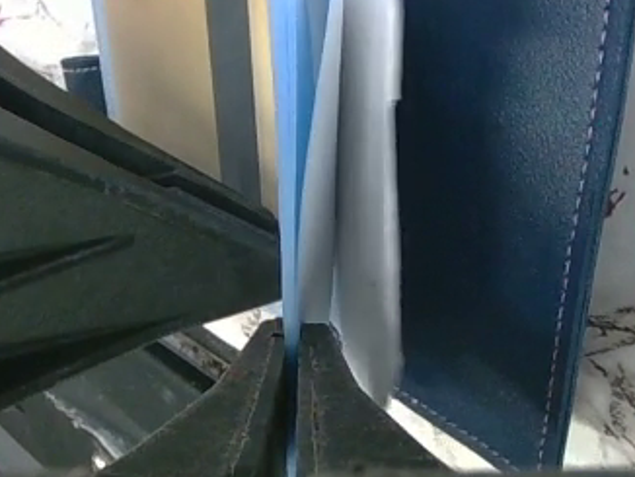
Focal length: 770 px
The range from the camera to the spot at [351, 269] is 0.151 meters.
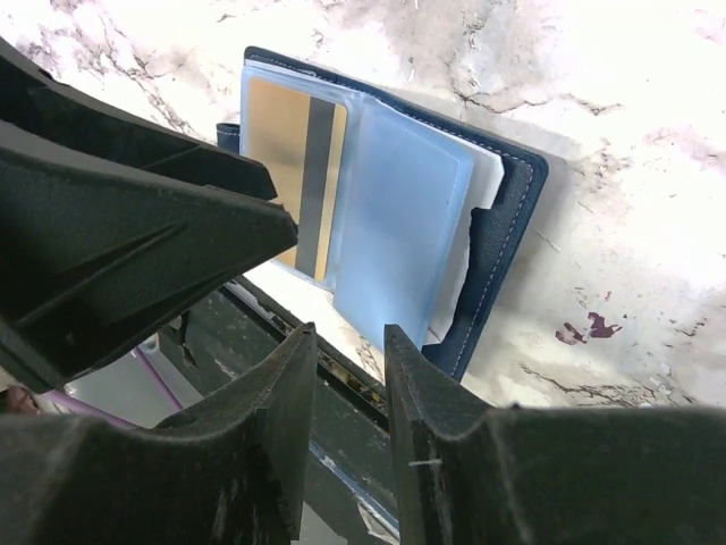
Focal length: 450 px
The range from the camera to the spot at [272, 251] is 0.144 meters.
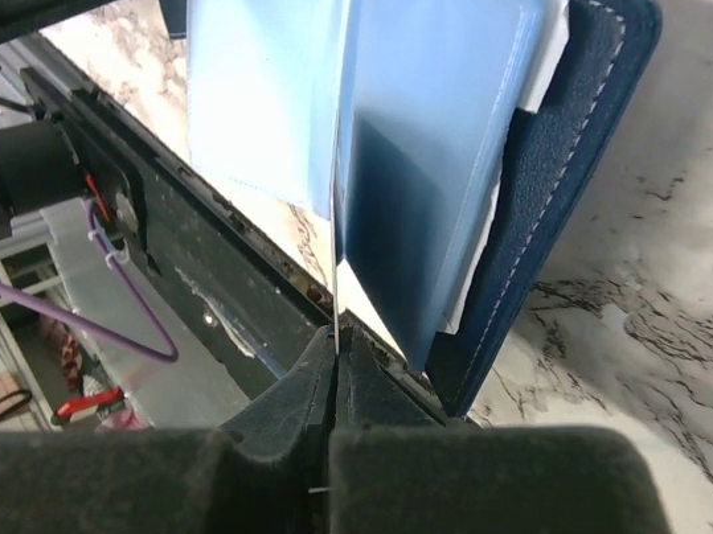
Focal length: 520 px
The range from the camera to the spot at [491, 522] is 0.030 meters.
